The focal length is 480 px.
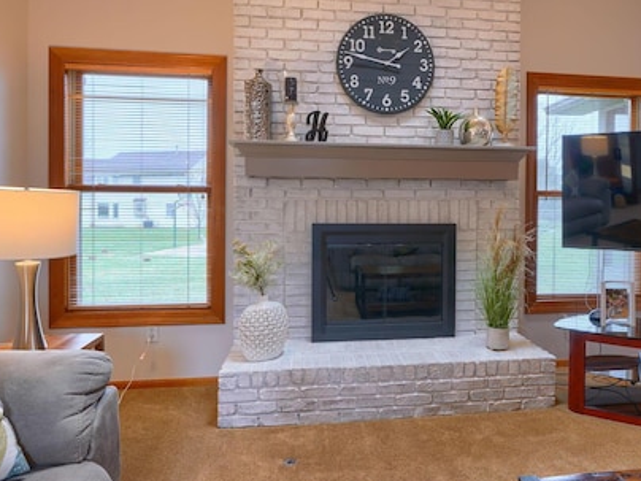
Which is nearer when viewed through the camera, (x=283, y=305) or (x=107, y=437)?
(x=107, y=437)

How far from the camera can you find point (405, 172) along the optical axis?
312 centimetres

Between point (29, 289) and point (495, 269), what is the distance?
244cm

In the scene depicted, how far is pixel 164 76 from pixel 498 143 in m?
2.33

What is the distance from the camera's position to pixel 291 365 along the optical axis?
2823mm

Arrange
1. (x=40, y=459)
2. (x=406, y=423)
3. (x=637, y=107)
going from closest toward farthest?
(x=40, y=459), (x=406, y=423), (x=637, y=107)

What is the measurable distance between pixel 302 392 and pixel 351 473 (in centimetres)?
61

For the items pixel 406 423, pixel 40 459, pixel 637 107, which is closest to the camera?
pixel 40 459

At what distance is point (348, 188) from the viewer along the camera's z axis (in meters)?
3.24

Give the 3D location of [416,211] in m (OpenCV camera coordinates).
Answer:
(0.67, -0.20, 3.25)

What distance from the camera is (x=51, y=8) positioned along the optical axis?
127 inches

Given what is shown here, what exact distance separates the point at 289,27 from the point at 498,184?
1.78 metres

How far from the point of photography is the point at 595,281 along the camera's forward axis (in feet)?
11.6

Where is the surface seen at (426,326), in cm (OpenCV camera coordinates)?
(73, 58, 325)

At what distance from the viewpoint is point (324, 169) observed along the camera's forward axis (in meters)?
3.11

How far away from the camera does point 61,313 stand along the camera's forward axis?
3.46m

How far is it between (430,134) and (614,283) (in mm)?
1506

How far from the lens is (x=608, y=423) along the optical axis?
263cm

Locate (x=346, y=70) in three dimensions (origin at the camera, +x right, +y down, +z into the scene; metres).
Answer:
(0.18, -1.14, 3.15)

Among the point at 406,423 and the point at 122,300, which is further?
the point at 122,300

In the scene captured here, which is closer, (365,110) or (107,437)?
(107,437)

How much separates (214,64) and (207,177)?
764 mm

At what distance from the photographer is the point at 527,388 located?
9.33 ft
